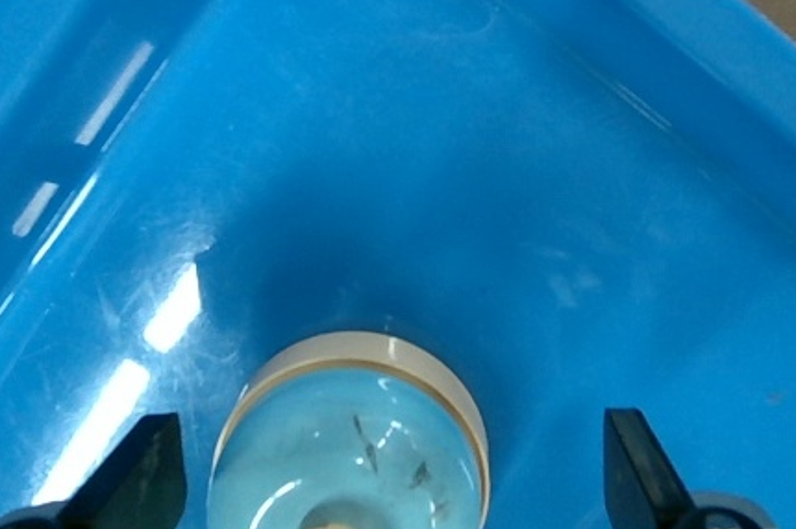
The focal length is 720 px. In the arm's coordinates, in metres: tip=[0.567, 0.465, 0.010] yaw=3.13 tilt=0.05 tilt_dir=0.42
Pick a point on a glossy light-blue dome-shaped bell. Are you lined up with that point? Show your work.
Glossy light-blue dome-shaped bell: pixel (350, 467)
Where the gripper would land: (391, 424)
Gap right in the image ≈ -0.006 m
Gap up in the image ≈ 0.002 m
Image right, in the arm's axes = (cos(yaw), sin(yaw)) = (cos(3.13), sin(3.13)) = (-1.000, 0.012)
Image up, in the arm's axes = (-sin(yaw), cos(yaw)) = (-0.012, -1.000)
Move = gap right · image right + gap up · image up = -0.006 · (-1.000, 0.012) + 0.002 · (-0.012, -1.000) = (0.006, -0.002) m
New position = tip + move = (0.567, 0.465) + (0.006, -0.002) = (0.573, 0.463) m
Length of the move = √(0.006² + (-0.002)²) = 0.006 m
Lined up (within 0.02 m)? 0.006 < 0.02, so yes
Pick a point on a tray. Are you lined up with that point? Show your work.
Tray: pixel (334, 60)
Where the gripper would land: (391, 424)
Gap right in the image ≈ -0.013 m
Gap up in the image ≈ 0.083 m
Image right, in the arm's axes = (cos(yaw), sin(yaw)) = (cos(3.13), sin(3.13)) = (-1.000, 0.012)
Image up, in the arm's axes = (-sin(yaw), cos(yaw)) = (-0.012, -1.000)
Move = gap right · image right + gap up · image up = -0.013 · (-1.000, 0.012) + 0.083 · (-0.012, -1.000) = (0.012, -0.083) m
New position = tip + move = (0.567, 0.465) + (0.012, -0.083) = (0.579, 0.382) m
Length of the move = √(0.012² + (-0.083)²) = 0.084 m
Lined up (within 0.02 m)? 0.084 ≥ 0.02, so no
